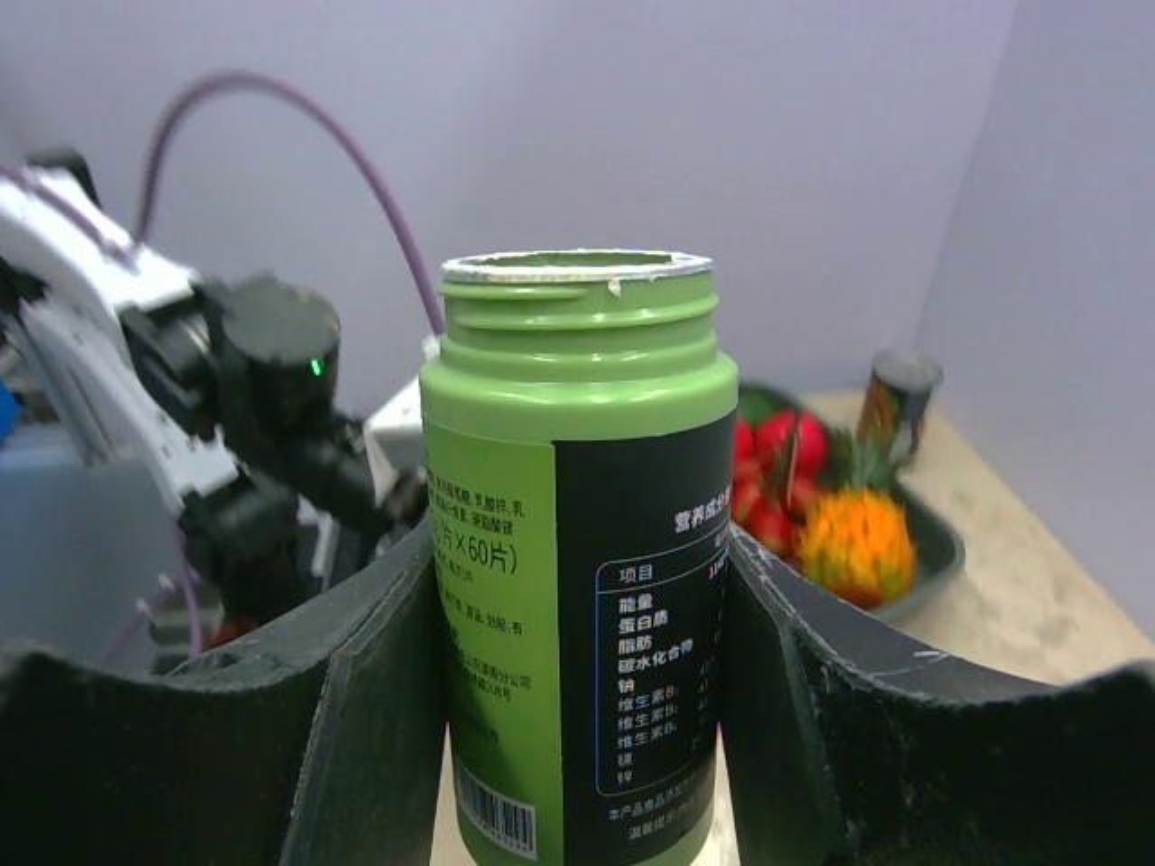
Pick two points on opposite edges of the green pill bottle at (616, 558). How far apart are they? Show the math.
Physical size ≈ 4.4 cm
Edge pixels: (435, 558), (724, 558)
Apparent size = 724 − 435 = 289 px
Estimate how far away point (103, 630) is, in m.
0.636
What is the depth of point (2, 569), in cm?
69.5
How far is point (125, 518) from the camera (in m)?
0.754
